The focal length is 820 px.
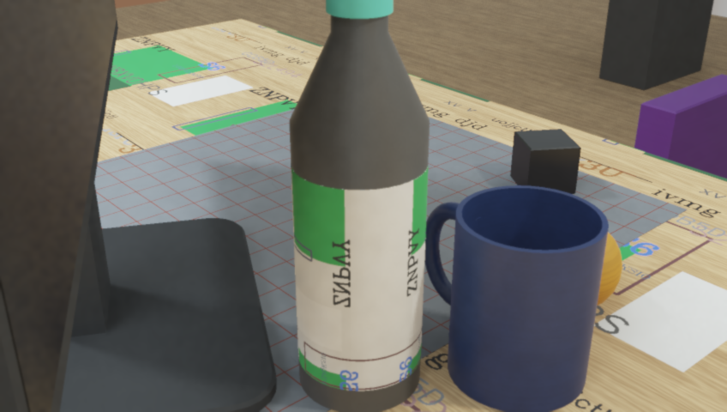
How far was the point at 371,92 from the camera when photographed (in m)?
0.357

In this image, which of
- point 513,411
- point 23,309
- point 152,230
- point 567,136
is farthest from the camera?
point 567,136

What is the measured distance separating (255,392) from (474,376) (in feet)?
0.375

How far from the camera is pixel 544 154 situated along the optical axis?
2.113 feet

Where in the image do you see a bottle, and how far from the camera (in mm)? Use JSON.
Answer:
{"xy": [359, 216], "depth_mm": 372}

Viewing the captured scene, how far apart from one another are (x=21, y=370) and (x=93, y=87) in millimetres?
262

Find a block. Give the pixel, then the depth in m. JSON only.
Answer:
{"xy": [545, 160], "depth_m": 0.646}

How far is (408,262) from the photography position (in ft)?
1.292

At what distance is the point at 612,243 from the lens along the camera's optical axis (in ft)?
1.610

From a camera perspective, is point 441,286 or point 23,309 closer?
point 23,309

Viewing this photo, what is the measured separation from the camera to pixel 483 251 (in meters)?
0.394

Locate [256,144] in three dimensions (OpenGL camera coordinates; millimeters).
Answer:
(-100, 57, -761)

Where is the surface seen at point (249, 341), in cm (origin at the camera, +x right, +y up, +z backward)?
(-6.5, -7.7, -46.3)

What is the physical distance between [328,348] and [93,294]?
14.5cm

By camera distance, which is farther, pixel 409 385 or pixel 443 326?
pixel 443 326

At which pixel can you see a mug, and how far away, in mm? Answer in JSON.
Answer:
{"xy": [519, 293], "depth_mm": 392}

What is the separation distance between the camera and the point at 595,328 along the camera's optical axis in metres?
0.493

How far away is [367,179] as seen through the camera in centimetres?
36.4

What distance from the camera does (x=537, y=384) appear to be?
414 millimetres

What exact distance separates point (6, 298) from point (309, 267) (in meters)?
0.211
